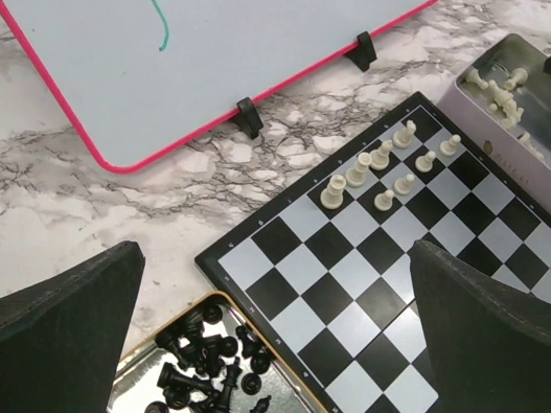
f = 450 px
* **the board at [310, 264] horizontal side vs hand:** right
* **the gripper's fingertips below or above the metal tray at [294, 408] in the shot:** above
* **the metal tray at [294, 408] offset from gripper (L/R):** right 0.6 cm
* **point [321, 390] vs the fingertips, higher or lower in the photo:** lower
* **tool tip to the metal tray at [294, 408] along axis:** 1.4 cm
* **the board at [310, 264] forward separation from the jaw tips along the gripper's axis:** 11.6 cm
